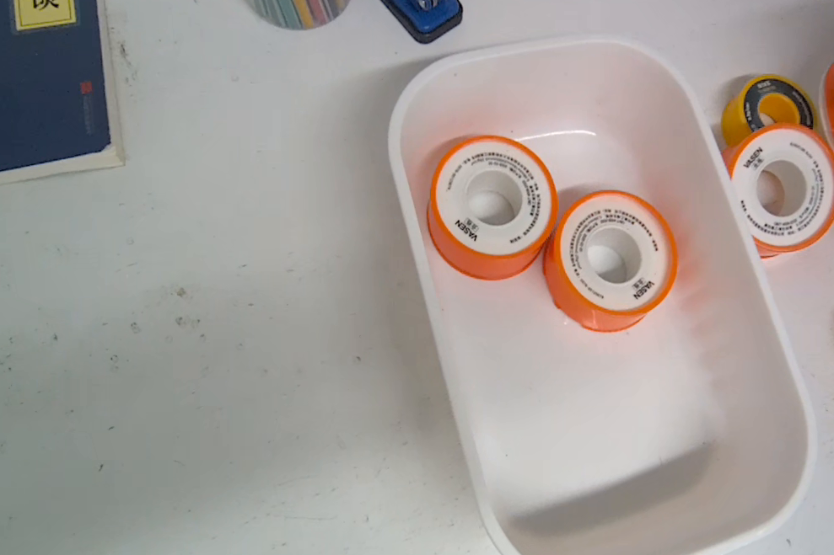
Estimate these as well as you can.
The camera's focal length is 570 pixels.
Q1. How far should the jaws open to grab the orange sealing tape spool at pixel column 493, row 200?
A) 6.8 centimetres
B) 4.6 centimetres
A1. A

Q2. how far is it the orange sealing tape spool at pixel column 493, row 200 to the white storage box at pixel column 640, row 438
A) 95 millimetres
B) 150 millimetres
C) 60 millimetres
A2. B

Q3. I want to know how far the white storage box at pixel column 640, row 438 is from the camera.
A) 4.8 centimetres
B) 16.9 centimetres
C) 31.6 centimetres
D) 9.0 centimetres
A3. C

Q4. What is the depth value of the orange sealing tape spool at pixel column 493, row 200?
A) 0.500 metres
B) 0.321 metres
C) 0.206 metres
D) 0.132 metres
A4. B

